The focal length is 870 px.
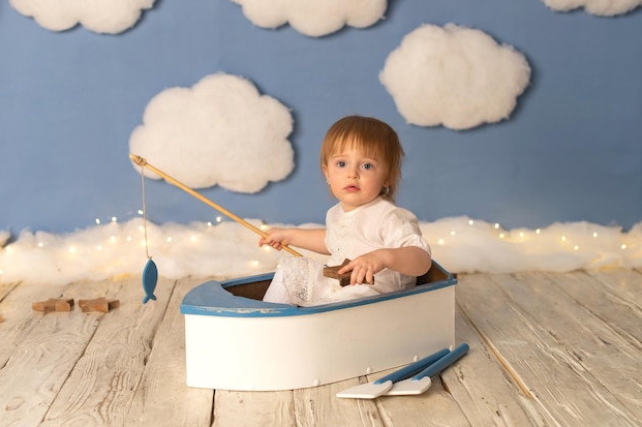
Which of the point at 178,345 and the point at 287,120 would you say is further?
the point at 287,120

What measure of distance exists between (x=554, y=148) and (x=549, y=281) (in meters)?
0.39

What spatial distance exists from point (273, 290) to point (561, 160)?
1.09 meters

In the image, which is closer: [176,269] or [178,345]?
[178,345]

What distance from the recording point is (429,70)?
7.60 ft

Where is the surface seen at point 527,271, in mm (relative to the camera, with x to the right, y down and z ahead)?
(561, 157, 2358)

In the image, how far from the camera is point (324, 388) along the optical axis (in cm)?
156

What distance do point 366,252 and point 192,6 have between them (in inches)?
38.3

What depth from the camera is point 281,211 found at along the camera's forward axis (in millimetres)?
2400

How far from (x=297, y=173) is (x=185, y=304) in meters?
0.93

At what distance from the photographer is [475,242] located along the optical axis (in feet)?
7.79

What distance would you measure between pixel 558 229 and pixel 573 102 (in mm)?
352

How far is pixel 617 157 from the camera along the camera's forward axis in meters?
2.43

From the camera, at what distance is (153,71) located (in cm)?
233

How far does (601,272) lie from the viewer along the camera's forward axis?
2340 millimetres

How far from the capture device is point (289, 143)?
7.75 ft

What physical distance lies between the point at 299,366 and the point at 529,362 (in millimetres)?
467

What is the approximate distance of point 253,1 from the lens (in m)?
2.29

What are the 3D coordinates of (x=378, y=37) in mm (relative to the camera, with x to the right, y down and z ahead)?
(156, -474, 2343)

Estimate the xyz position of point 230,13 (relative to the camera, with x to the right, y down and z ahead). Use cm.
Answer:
(-24, -53, 232)

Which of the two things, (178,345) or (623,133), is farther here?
(623,133)
